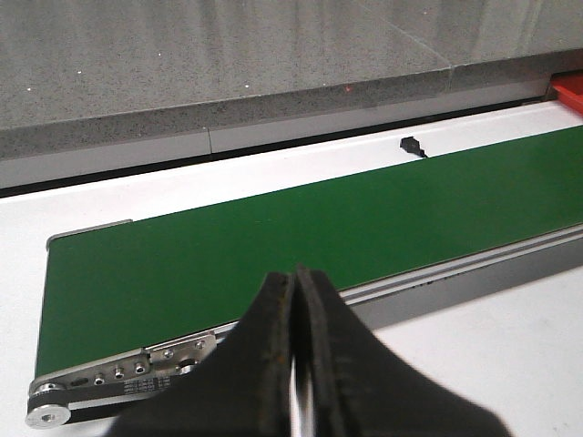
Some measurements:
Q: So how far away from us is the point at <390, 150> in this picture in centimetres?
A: 67.3 centimetres
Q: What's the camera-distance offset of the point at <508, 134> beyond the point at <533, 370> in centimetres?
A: 31.0 centimetres
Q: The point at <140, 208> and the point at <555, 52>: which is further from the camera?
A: The point at <555, 52>
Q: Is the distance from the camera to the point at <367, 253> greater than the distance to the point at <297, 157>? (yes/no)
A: No
